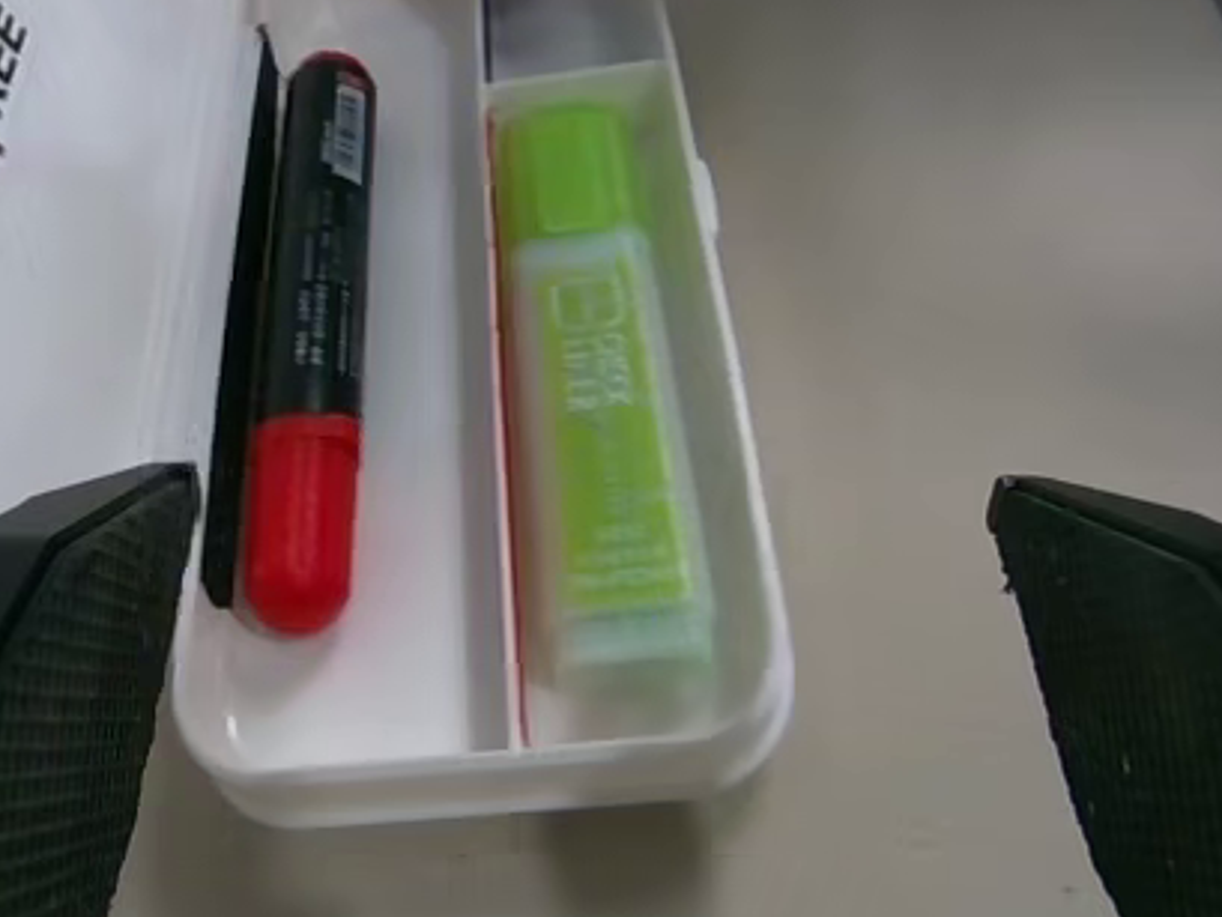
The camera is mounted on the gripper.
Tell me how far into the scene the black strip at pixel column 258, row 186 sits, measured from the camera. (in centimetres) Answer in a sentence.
It's roughly 21.8 centimeters from the lens.
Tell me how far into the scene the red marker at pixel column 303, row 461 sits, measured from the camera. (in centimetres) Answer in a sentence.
It's roughly 17.5 centimeters from the lens.
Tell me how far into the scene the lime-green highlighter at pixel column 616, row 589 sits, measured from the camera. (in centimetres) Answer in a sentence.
It's roughly 16.2 centimeters from the lens.
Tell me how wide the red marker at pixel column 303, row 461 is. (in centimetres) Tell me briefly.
roughly 1.6 centimeters
